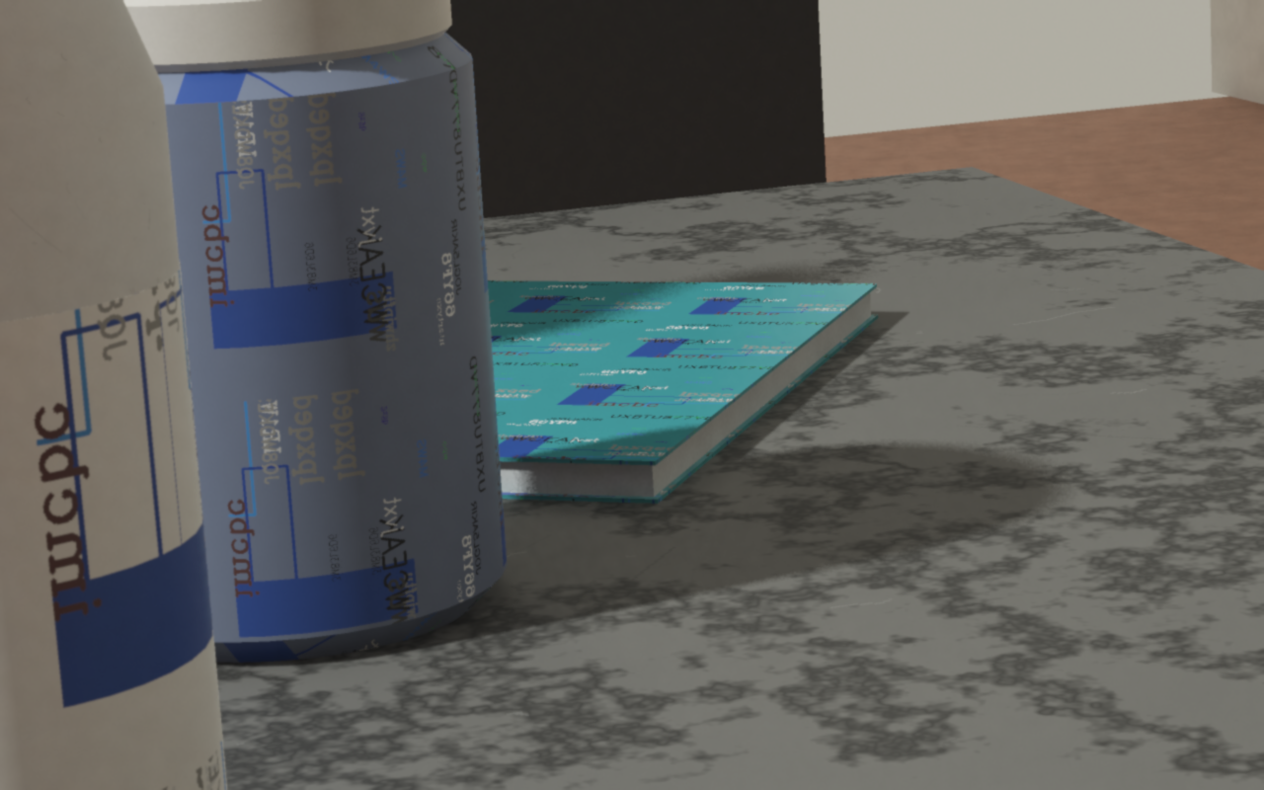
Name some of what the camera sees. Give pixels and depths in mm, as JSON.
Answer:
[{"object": "jar", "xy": [332, 317], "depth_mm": 622}]

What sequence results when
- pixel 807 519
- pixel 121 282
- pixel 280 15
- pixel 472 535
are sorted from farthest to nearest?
pixel 807 519 → pixel 472 535 → pixel 280 15 → pixel 121 282

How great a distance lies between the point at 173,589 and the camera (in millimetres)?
416

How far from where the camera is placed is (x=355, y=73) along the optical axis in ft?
2.028

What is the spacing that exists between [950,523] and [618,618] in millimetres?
92

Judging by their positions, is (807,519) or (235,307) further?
(807,519)

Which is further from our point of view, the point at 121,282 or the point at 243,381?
the point at 243,381

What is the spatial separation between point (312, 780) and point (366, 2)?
150mm

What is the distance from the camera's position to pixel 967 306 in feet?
3.061

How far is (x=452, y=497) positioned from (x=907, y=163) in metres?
4.686

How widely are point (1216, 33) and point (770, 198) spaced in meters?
4.840

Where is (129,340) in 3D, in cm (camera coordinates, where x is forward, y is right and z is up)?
(40.4, -6.2, 0.7)

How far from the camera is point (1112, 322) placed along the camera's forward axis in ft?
2.956

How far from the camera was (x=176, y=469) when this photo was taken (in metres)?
0.415

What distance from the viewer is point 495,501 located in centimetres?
66.3

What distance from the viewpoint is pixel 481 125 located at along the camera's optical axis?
131.8 cm

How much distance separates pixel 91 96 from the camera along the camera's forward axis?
1.301ft

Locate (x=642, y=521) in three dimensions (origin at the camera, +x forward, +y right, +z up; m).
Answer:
(0.725, 0.002, -0.028)
